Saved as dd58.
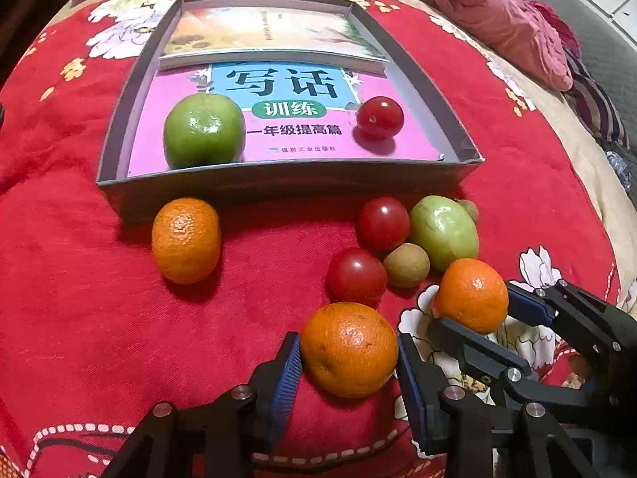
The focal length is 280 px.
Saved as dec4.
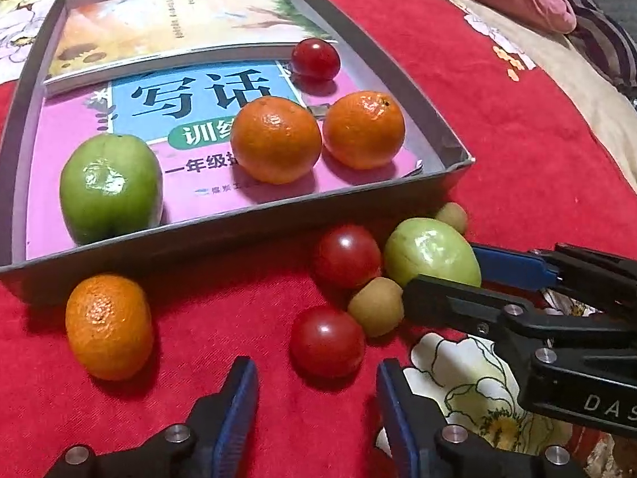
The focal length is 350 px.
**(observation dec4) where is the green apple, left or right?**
left

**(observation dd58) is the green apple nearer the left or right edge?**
left

